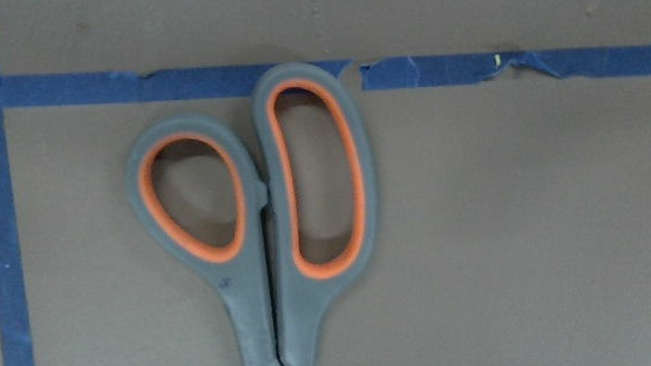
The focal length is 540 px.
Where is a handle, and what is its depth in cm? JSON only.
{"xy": [307, 285], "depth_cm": 18.0}
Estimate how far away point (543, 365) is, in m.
0.20
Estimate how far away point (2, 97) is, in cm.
17.0
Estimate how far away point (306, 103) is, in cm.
17.7
